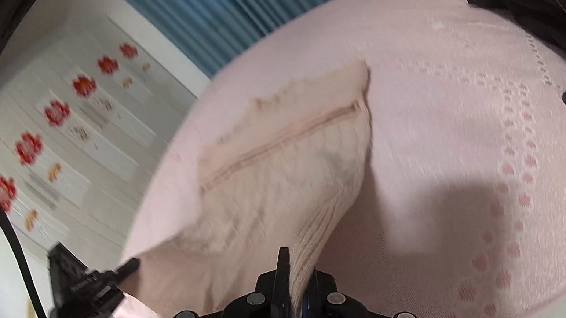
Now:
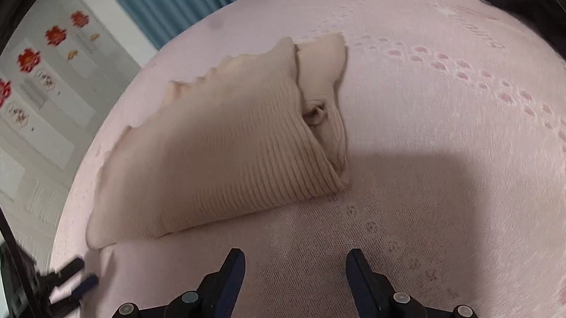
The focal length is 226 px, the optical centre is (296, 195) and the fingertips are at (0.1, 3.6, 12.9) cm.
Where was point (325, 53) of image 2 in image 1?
[355, 73]
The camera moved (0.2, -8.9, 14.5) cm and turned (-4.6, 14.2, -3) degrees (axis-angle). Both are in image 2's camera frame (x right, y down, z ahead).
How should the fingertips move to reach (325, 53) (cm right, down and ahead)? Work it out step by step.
In image 1: (355, 73)
Lens distortion: too large to triangulate
Depth ~ 20.6 cm
Right of the camera ~ 3.1 cm
Down from the camera ~ -15.3 cm
From the fingertips = (right, down, depth) - fingertips = (3.1, -15.3, 20.6) - (0.1, 3.6, 12.9) = (3.0, -18.9, 7.7) cm
If I closed now, would that point be between the fingertips? no
